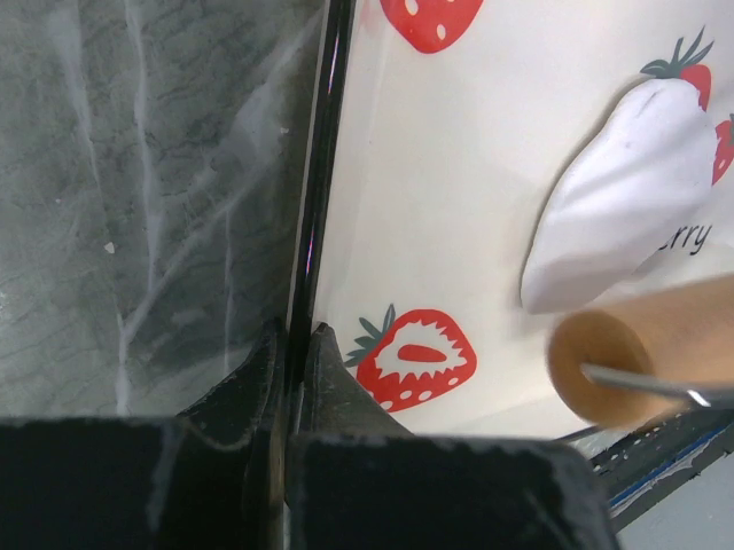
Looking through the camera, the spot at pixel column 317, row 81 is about 12.2 cm away.
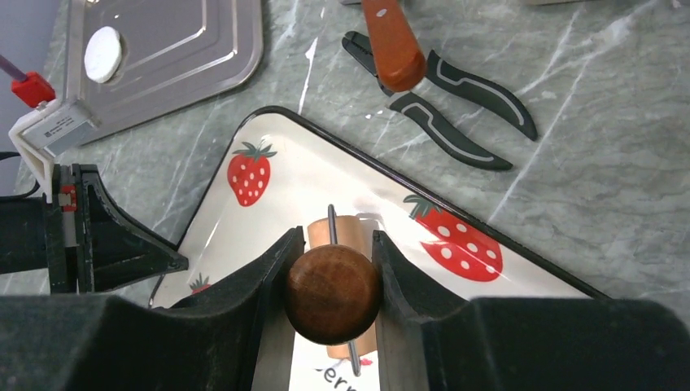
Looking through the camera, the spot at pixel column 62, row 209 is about 25.4 cm away.
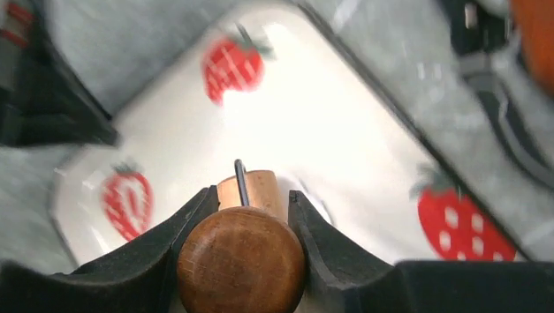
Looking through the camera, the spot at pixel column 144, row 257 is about 8.0 cm away.
